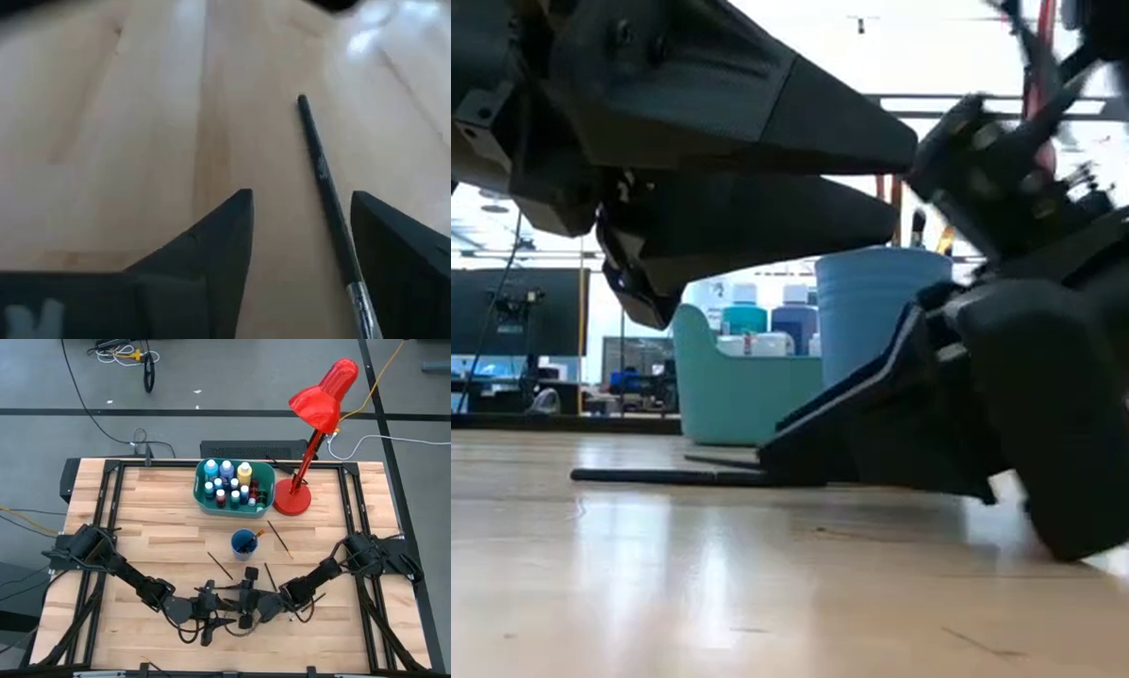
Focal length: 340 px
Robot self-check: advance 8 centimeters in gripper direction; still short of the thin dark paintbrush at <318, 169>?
no

